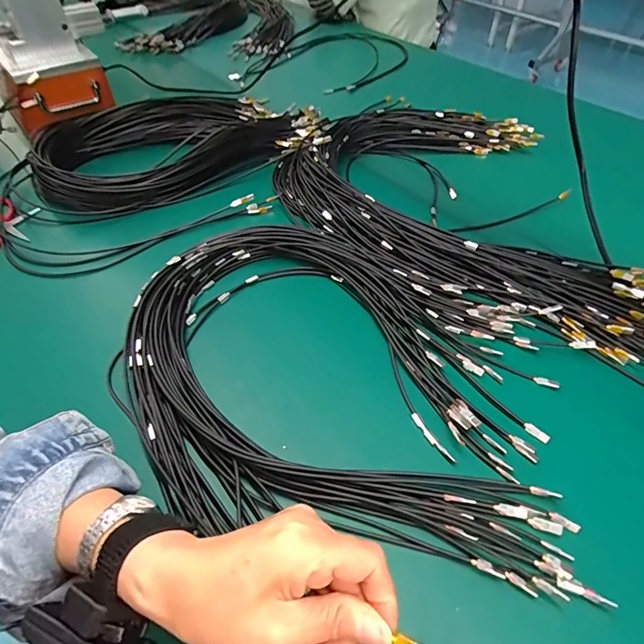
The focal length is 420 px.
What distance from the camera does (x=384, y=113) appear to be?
2.620 feet

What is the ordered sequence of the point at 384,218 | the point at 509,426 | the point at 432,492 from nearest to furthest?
the point at 432,492
the point at 509,426
the point at 384,218

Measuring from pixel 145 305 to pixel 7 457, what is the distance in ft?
0.743

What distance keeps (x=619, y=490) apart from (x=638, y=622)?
0.332ft

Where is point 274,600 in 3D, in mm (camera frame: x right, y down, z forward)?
(-22, 130, 193)

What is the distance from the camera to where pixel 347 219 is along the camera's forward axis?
1.935 feet

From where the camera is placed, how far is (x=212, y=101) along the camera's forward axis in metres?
0.855

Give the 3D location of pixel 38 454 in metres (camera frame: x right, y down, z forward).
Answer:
(-0.196, 0.092, 0.288)

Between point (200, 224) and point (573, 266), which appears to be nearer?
point (573, 266)

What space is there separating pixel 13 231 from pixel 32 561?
55.7 centimetres

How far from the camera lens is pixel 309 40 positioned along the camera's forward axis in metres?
1.220

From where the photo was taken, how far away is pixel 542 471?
14.72 inches

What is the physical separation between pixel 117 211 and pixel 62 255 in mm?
113

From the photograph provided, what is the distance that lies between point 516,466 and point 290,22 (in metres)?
1.472

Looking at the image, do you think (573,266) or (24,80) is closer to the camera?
(573,266)

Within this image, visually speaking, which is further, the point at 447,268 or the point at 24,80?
the point at 24,80

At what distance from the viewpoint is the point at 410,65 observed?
116.4 centimetres

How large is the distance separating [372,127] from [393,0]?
2.987 ft

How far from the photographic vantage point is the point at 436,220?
63.7cm

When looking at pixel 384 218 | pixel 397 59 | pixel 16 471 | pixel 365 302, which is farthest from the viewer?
pixel 397 59

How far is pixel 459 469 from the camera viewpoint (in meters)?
0.373

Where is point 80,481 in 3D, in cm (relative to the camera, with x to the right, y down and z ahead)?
(-16.1, 10.6, 27.7)

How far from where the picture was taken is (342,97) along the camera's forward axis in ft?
3.307
